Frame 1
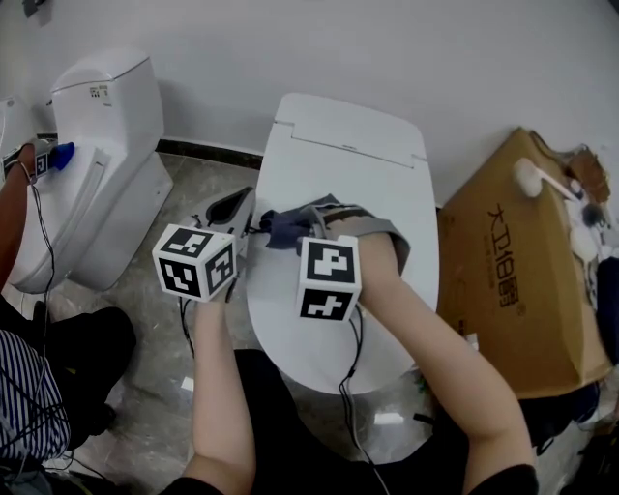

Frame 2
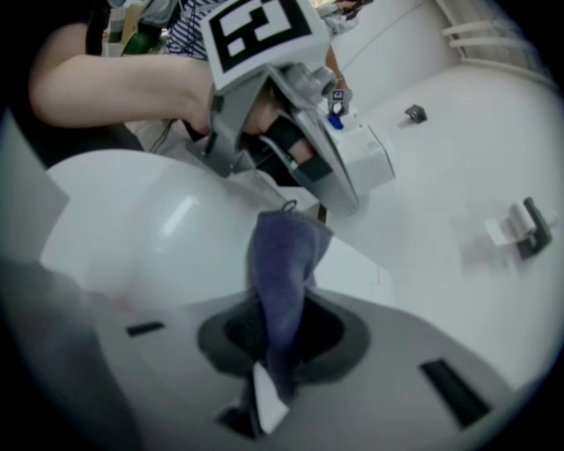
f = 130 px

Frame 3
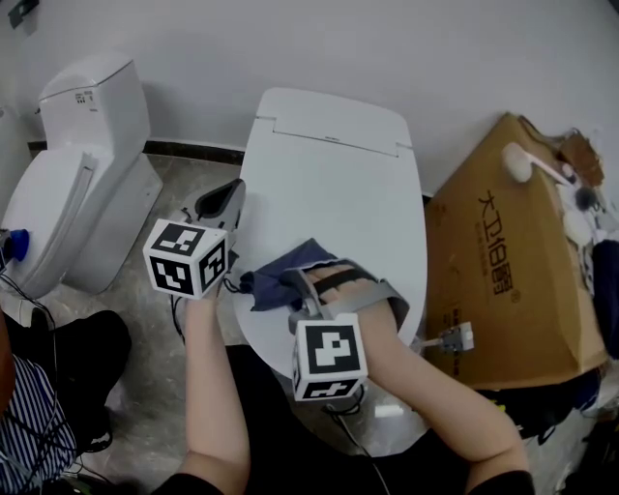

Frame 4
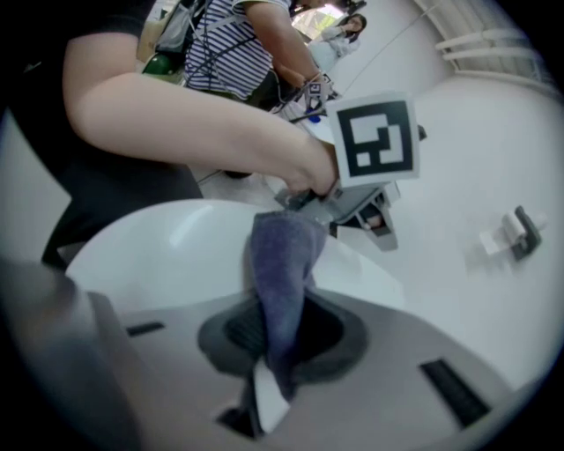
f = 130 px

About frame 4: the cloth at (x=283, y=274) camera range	87 millimetres
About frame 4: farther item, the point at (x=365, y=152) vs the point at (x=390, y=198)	the point at (x=390, y=198)
